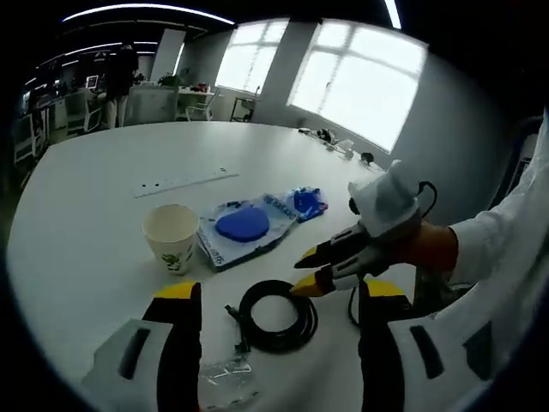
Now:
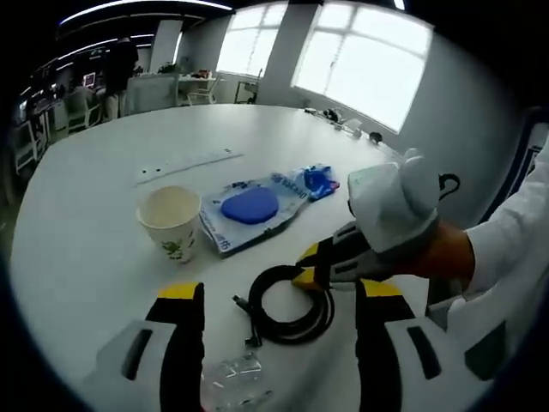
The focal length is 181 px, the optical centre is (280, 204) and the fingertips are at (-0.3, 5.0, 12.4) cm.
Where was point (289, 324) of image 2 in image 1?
[276, 334]
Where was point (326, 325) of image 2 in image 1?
[309, 336]
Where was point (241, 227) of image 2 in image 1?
[234, 244]
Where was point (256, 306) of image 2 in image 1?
[246, 316]
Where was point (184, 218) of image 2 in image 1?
[184, 234]
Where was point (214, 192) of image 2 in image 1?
[210, 210]
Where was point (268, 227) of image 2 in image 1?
[258, 245]
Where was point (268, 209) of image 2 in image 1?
[260, 229]
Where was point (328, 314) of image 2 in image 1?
[312, 326]
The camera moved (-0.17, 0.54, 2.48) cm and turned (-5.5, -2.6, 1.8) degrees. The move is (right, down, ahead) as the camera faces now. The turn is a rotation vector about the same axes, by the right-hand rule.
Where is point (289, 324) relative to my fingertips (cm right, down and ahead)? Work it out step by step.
Same point in image 1: (276, 334)
Lens distortion: too large to triangulate
Depth ≈ 17.2 cm
Right of the camera ≈ 1.1 cm
Down from the camera ≈ 13.7 cm
Offset = (right, down, depth) - fingertips = (1.1, 13.7, 17.2) - (-0.3, 5.0, 12.4) = (1.4, 8.7, 4.8) cm
Is that point where the fingertips would close? no
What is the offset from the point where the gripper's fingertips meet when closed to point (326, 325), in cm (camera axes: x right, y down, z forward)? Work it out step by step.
Same point in image 1: (309, 336)
Lens distortion: too large to triangulate
Depth ≈ 17.3 cm
Right of the camera ≈ 5.4 cm
Down from the camera ≈ 14.3 cm
Offset = (right, down, depth) - fingertips = (5.4, 14.3, 17.3) - (-0.3, 5.0, 12.4) = (5.7, 9.3, 4.9) cm
Is that point where the fingertips would close? no
